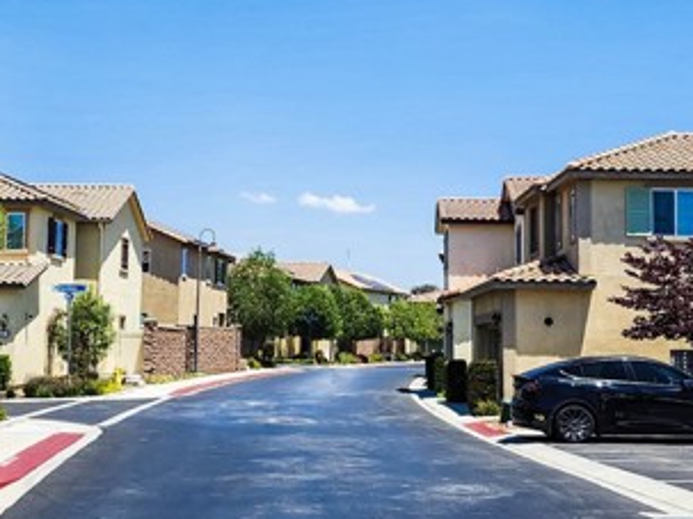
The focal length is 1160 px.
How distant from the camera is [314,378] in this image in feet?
175

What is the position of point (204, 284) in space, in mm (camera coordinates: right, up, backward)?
(-7700, -1358, -62644)

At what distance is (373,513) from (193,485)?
3.42 m

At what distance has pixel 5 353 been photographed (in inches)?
1426

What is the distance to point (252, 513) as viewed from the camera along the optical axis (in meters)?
12.9

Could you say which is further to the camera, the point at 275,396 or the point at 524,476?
the point at 275,396

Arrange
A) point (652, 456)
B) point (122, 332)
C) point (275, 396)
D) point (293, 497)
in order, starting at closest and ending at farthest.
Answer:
point (293, 497), point (652, 456), point (275, 396), point (122, 332)

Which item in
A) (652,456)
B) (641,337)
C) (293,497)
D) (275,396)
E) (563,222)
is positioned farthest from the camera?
(275,396)

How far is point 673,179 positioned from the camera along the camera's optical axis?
2941 centimetres

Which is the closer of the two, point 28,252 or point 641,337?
point 641,337

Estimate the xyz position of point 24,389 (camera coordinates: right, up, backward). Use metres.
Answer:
(-10.31, -4.16, -36.92)

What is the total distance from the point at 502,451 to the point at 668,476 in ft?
13.9

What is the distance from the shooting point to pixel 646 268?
84.2 ft

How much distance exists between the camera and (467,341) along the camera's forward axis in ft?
135

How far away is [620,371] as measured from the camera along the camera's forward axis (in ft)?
74.8

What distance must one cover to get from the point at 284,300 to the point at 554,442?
4557 cm

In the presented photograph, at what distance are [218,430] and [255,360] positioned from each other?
43.0 meters

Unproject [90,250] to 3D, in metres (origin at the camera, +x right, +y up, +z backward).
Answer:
(-9.69, 0.35, -43.54)

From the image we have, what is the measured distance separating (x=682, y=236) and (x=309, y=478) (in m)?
16.5

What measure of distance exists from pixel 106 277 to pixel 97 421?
18.0 m

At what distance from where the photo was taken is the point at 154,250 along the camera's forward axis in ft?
184

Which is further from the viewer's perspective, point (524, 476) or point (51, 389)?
point (51, 389)

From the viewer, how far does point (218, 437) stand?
22.7 meters
